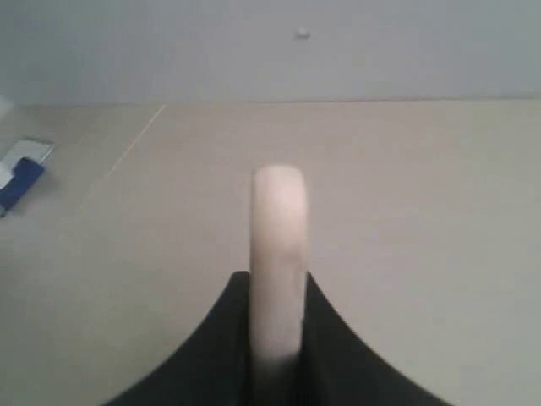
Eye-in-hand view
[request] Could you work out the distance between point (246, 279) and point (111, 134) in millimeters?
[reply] 1037 mm
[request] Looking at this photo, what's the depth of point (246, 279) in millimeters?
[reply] 110 mm
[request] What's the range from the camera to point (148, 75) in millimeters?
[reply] 890 mm
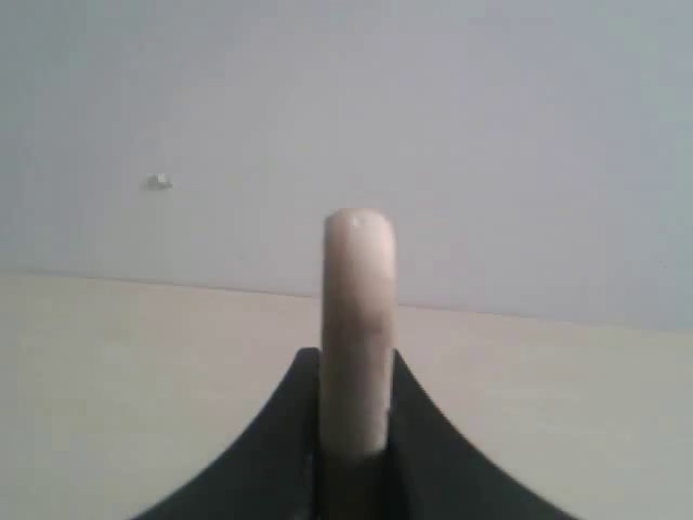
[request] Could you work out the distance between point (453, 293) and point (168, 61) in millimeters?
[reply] 379 mm
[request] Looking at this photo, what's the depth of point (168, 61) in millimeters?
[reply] 494 mm
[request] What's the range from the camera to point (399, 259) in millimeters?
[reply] 587 mm
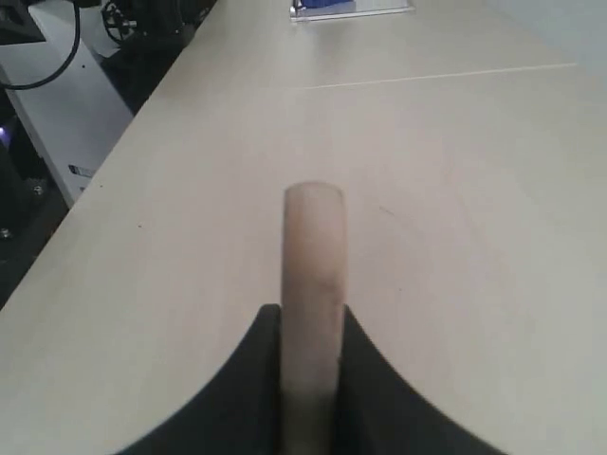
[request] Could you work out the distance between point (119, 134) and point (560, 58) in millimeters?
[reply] 1088 mm
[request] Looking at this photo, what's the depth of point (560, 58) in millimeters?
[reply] 761 mm
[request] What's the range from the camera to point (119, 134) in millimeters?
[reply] 1323 mm
